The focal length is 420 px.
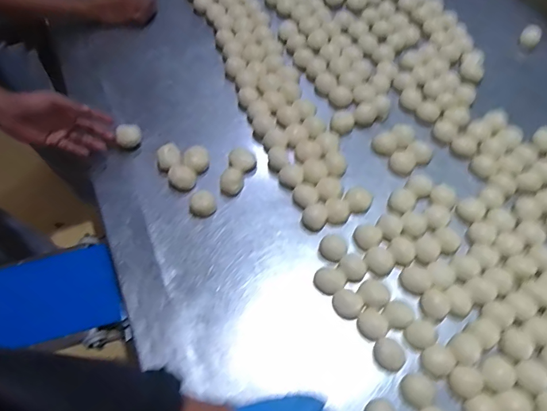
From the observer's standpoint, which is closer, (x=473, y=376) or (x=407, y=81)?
(x=473, y=376)

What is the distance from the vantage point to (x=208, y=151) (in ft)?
2.578

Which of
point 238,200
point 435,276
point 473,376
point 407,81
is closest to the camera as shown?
point 473,376

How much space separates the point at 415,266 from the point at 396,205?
0.111 meters

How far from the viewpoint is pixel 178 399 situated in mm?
471

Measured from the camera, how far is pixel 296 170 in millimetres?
751

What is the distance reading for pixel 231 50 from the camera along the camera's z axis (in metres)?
0.876

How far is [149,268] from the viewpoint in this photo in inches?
26.69

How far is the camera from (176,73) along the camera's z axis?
0.904m

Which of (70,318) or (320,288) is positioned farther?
(70,318)

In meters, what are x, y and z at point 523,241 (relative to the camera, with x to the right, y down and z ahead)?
(0.412, 0.059, 0.690)

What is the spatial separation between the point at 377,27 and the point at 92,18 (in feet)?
2.140

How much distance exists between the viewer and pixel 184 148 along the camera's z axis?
2.557 ft

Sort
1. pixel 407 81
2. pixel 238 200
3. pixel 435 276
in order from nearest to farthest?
1. pixel 435 276
2. pixel 238 200
3. pixel 407 81

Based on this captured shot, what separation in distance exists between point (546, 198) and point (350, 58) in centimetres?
45.9

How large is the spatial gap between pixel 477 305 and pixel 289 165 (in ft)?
1.247

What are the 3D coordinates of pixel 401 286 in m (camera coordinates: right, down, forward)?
(0.200, 0.127, 0.656)

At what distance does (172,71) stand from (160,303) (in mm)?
509

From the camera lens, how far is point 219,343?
0.625 m

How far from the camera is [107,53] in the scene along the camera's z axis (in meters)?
0.989

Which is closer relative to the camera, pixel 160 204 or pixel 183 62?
pixel 160 204

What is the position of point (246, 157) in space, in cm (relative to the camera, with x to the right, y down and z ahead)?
(-4.9, -8.6, 76.2)

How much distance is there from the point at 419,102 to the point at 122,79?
0.607 metres
